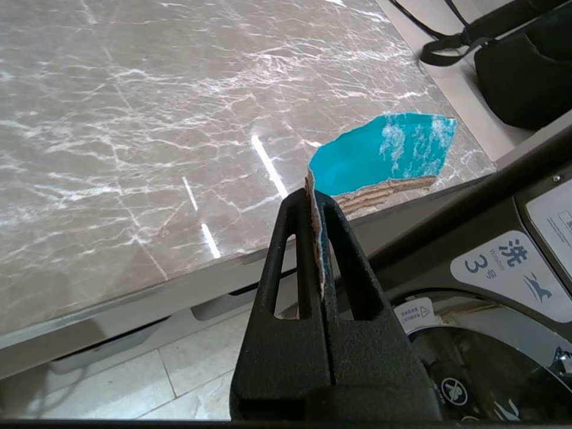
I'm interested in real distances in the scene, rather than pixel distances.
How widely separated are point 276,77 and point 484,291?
483mm

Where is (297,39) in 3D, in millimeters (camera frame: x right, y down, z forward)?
(16, -242, 535)

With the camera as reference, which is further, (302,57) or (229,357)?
(229,357)

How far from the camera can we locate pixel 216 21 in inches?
18.72

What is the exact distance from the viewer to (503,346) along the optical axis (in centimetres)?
65.8

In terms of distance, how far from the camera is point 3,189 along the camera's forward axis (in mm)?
270

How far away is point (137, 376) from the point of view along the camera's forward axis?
993 millimetres

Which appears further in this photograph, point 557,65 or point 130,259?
point 557,65

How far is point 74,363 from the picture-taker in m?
0.792

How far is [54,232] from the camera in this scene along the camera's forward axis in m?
0.272

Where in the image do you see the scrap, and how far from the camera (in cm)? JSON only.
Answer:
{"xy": [382, 155], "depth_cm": 13.5}

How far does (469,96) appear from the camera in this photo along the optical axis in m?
0.687

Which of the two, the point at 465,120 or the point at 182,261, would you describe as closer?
the point at 182,261

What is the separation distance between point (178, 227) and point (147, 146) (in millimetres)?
84

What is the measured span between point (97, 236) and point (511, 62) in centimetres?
68.3

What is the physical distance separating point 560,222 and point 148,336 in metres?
0.872

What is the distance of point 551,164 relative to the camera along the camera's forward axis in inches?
21.85

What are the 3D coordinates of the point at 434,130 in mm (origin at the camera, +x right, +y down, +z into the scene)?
(52, -30, 138)
